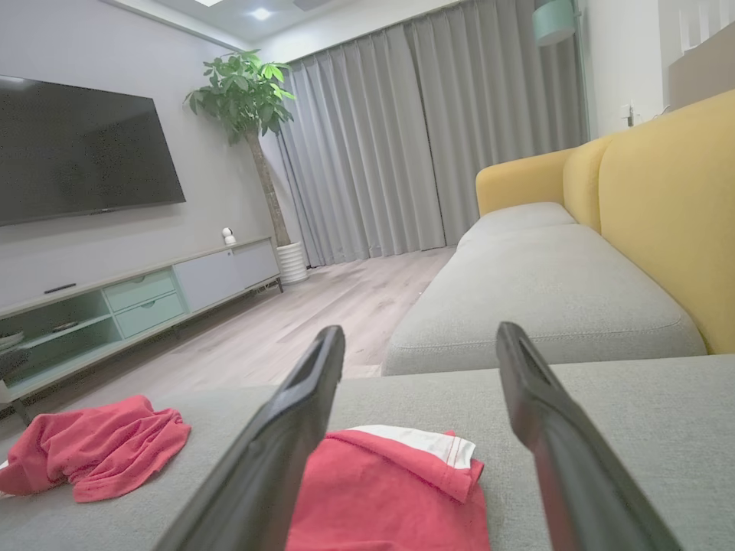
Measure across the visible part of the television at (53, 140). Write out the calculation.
True span ≈ 72.6 cm
Edge pixels: (46, 82), (63, 216)
Apparent span = √((63 − 46)² + (216 − 82)²) = 135 px
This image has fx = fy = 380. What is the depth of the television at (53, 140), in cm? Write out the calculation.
Depth = focal length × true span ÷ apparent span = 380 × 72.6 ÷ 135 = 204.4 cm
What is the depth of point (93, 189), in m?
2.132
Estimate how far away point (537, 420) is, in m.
0.077
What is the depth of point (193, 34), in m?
2.992
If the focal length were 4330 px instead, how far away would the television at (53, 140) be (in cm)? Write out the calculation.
Depth = focal length × true span ÷ apparent span = 4330 × 72.6 ÷ 135 = 2328.6 cm
